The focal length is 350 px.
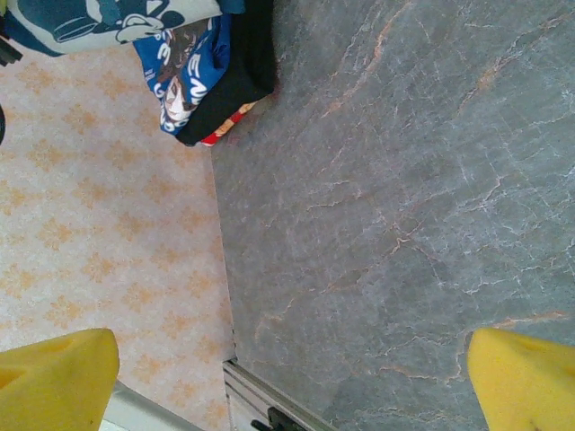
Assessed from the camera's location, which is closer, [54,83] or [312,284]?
[312,284]

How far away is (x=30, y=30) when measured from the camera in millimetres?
341

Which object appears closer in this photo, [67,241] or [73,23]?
[73,23]

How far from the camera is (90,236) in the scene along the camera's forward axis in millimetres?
650

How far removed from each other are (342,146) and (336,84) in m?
0.067

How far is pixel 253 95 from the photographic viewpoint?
0.450 meters

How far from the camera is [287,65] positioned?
44.8 cm

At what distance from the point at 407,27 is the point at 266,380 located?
55.4cm

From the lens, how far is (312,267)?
17.74 inches

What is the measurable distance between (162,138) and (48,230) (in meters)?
0.273

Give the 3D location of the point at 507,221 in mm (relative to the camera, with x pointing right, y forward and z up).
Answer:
(153, 246, -6)

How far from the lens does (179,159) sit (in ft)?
2.474

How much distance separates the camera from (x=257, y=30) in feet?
1.494

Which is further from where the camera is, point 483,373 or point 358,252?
point 358,252

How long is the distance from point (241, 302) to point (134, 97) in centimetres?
46.6

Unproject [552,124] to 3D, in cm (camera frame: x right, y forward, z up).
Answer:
(16.3, 21.8, 5.5)

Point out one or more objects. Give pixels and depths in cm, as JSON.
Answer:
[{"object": "black tee", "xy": [247, 54], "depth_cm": 44.3}, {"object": "blue printed tee", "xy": [184, 76], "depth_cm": 47.5}]

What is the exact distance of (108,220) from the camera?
669 mm
